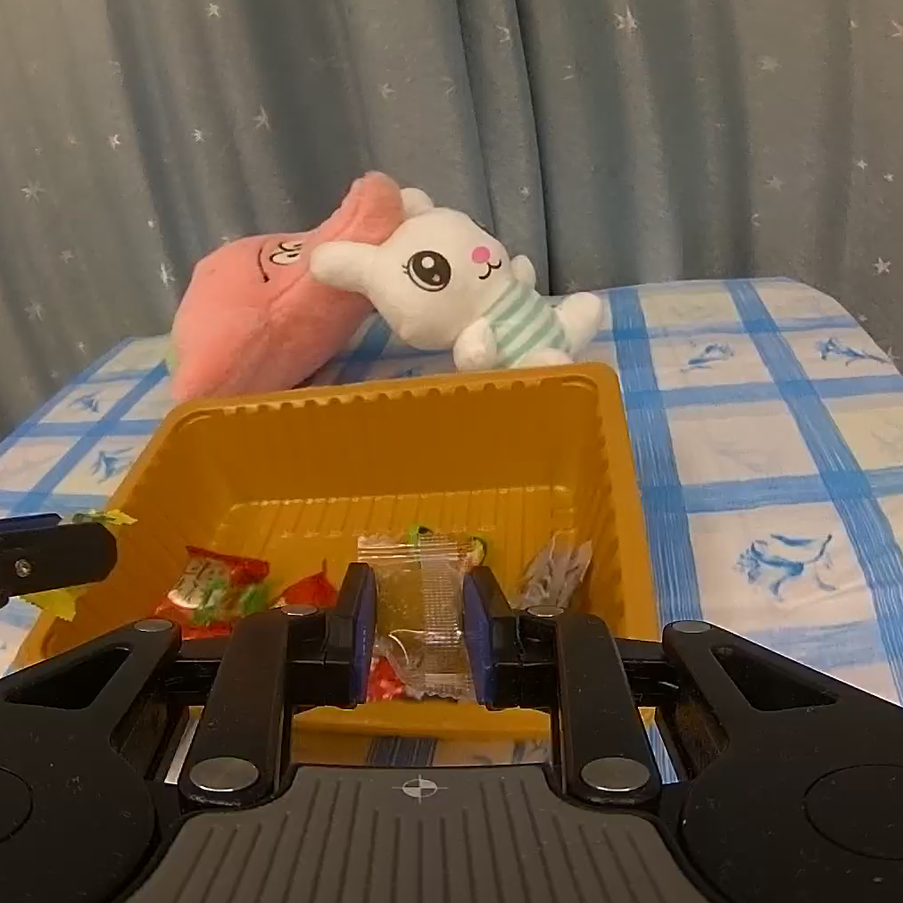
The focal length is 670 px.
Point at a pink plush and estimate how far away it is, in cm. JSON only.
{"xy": [253, 326], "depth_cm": 46.6}
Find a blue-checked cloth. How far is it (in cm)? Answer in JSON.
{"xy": [814, 515], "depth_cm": 31.3}
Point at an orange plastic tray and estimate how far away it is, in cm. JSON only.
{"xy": [521, 454], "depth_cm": 36.7}
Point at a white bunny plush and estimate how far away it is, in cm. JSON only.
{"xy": [443, 281], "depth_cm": 41.4}
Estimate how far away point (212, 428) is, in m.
0.396
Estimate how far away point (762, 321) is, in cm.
51.0
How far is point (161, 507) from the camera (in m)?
0.357
